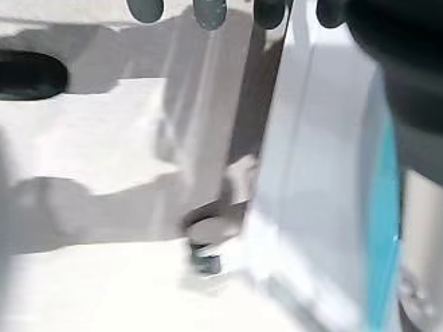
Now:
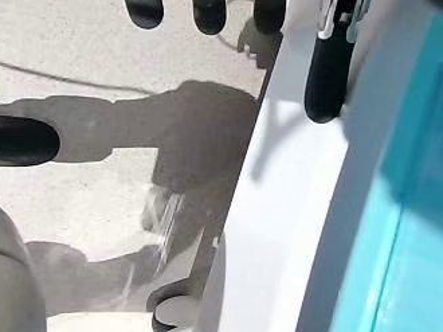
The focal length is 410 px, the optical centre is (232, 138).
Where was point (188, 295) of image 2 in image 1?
[219, 215]
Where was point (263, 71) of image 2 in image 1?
out of view
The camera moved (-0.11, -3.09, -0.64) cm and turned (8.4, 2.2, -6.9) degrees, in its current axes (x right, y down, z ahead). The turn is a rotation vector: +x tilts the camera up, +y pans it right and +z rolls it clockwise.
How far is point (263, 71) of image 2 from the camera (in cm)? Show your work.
Match in image 1: out of view, so can't triangulate
Depth by eye ≈ 74.3 cm
